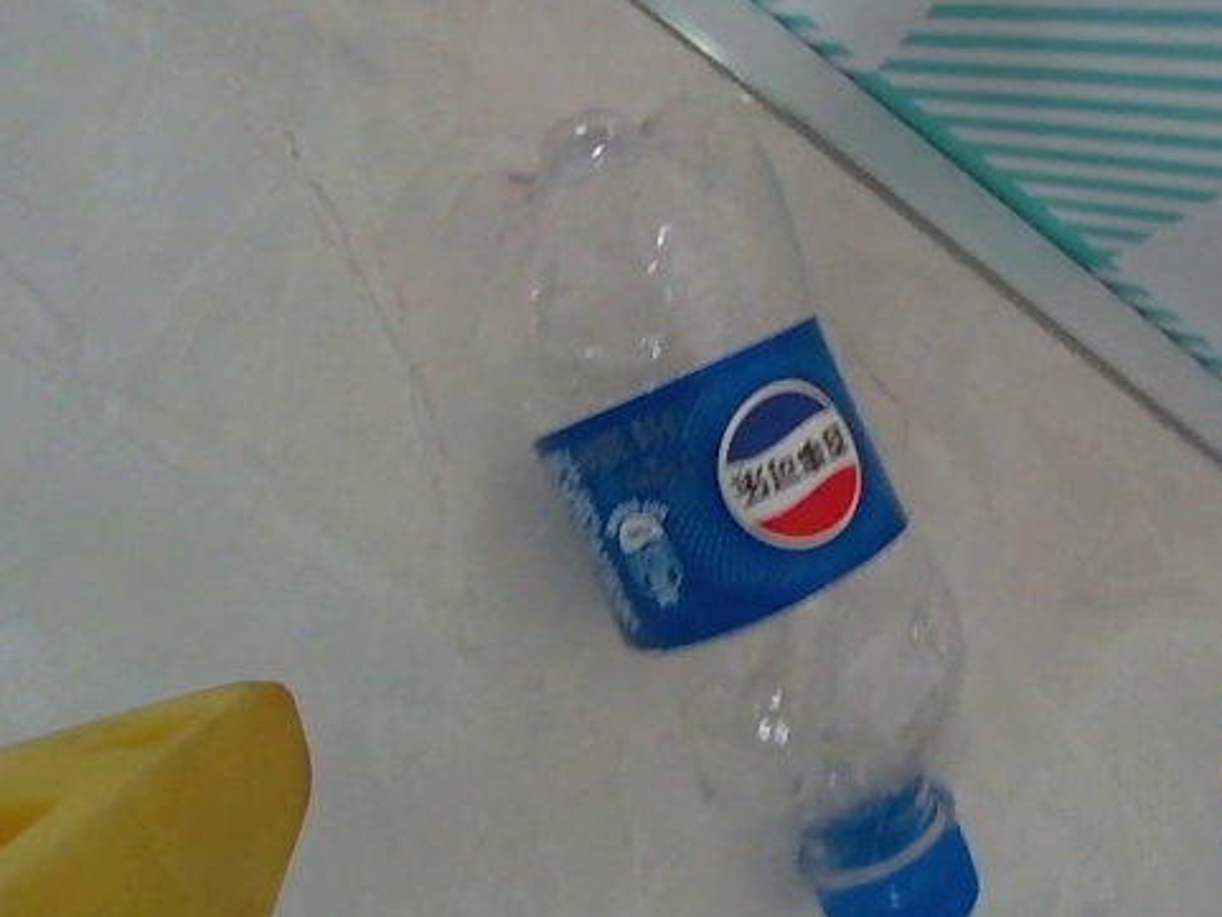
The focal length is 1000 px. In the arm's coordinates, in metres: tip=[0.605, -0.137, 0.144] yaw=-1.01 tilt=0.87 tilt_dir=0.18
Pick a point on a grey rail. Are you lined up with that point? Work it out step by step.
Grey rail: pixel (953, 207)
Spot straight below the gripper: (522, 724)
Gap right in the image ≈ 0.110 m
Gap up in the image ≈ 0.134 m
Image right, in the arm's axes = (cos(yaw), sin(yaw)) = (cos(-1.01), sin(-1.01)) = (0.532, -0.847)
Image up, in the arm's axes = (-sin(yaw), cos(yaw)) = (0.847, 0.532)
Move = gap right · image right + gap up · image up = 0.110 · (0.532, -0.847) + 0.134 · (0.847, 0.532) = (0.172, -0.022) m
New position = tip + move = (0.605, -0.137) + (0.172, -0.022) = (0.777, -0.159) m
Length of the move = √(0.172² + (-0.022)²) = 0.173 m
Lined up (within 0.02 m)? 0.173 ≥ 0.02, so no
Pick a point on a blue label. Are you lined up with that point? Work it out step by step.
Blue label: pixel (626, 524)
Spot straight below the gripper: (522, 724)
Gap right in the image ≈ 0.005 m
Gap up in the image ≈ 0.031 m
Image right, in the arm's axes = (cos(yaw), sin(yaw)) = (cos(-1.01), sin(-1.01)) = (0.532, -0.847)
Image up, in the arm's axes = (-sin(yaw), cos(yaw)) = (0.847, 0.532)
Move = gap right · image right + gap up · image up = 0.005 · (0.532, -0.847) + 0.031 · (0.847, 0.532) = (0.029, 0.012) m
New position = tip + move = (0.605, -0.137) + (0.029, 0.012) = (0.634, -0.125) m
Length of the move = √(0.029² + 0.012²) = 0.031 m
Lined up (within 0.02 m)? 0.031 ≥ 0.02, so no
